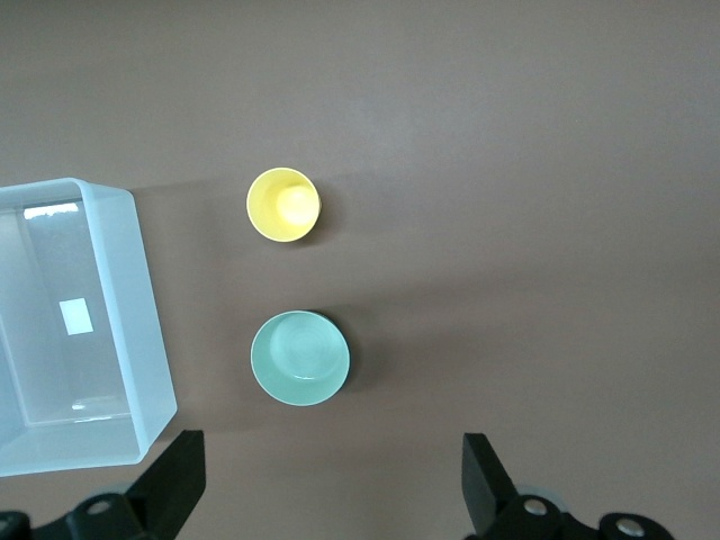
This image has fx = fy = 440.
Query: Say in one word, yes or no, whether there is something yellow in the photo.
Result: Yes
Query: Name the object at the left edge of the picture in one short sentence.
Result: It is a translucent, pale blue plastic bin.
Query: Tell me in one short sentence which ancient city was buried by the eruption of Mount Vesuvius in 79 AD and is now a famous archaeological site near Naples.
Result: The city was Pompeii.
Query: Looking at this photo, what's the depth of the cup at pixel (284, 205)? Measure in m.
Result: 0.525m.
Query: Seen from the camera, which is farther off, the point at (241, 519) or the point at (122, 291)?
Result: The point at (241, 519).
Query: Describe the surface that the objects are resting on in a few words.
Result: A plain, smooth grey-brown surface
